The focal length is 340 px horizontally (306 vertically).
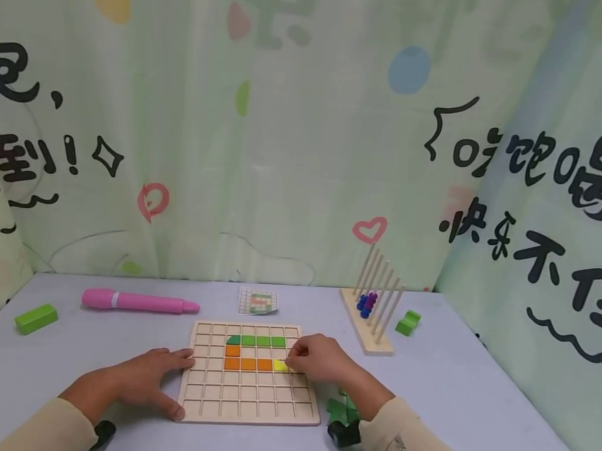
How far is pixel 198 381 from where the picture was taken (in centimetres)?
54.6

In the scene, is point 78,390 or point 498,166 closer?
point 78,390

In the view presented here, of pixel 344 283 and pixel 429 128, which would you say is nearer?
pixel 429 128

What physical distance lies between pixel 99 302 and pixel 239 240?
0.324 metres

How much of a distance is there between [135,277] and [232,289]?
9.14 inches

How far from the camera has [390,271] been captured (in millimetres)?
683

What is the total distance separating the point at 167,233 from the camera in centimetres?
71.8

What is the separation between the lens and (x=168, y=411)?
1.544 feet

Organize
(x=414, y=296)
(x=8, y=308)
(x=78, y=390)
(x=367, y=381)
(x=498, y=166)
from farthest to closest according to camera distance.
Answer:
1. (x=414, y=296)
2. (x=498, y=166)
3. (x=8, y=308)
4. (x=367, y=381)
5. (x=78, y=390)

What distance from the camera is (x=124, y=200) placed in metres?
0.653

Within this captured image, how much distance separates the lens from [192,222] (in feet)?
2.342

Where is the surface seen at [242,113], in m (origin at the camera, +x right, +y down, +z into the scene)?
(-0.109, -0.232, 0.625)

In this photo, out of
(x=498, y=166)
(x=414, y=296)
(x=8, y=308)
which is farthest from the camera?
(x=414, y=296)

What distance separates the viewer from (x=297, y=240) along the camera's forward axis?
2.618ft

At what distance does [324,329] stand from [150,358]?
0.359 m

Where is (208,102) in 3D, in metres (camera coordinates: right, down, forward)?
(-0.163, -0.239, 0.578)

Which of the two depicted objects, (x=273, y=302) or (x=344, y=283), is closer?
(x=273, y=302)

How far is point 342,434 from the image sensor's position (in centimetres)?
47.6

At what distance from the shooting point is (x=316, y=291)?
0.840 metres

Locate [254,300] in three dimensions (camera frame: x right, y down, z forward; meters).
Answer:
(-0.107, 0.192, 0.759)

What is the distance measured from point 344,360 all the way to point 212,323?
11.39 inches

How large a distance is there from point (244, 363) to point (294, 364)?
0.316 ft

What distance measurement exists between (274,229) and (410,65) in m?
0.444
